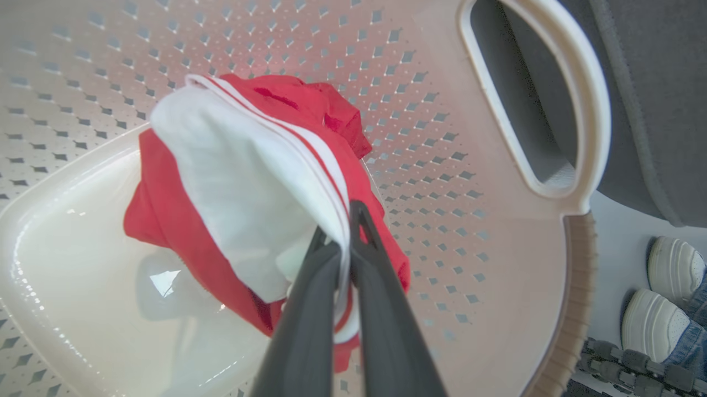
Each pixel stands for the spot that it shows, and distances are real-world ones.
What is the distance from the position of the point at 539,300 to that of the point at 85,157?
27.2cm

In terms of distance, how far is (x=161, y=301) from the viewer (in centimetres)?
19.1

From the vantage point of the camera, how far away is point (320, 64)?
0.589ft

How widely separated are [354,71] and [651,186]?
0.266m

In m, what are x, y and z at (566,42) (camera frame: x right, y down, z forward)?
(0.075, -0.052, 0.091)

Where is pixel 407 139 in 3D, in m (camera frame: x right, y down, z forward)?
(0.036, -0.033, 0.177)

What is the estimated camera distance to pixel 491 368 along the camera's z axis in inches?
4.97

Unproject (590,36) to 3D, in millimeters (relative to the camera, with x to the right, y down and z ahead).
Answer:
(185, -119, 200)

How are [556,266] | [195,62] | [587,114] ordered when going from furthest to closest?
1. [195,62]
2. [556,266]
3. [587,114]

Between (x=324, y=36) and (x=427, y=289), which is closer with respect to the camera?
(x=324, y=36)

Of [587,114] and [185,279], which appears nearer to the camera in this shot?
[587,114]

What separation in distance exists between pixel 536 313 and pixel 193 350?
0.228m

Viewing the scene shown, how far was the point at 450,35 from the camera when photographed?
119 millimetres

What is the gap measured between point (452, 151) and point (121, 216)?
22.3 centimetres

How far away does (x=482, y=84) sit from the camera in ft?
0.404

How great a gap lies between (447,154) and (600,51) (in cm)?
16.7

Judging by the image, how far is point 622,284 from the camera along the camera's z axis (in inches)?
17.45

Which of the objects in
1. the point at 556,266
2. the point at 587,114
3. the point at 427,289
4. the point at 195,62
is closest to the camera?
the point at 587,114

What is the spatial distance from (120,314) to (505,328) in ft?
0.804

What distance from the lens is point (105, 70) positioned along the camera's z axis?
12.1cm

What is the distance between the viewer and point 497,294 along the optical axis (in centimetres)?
14.3

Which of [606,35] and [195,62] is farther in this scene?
[606,35]

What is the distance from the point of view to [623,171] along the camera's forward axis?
230mm
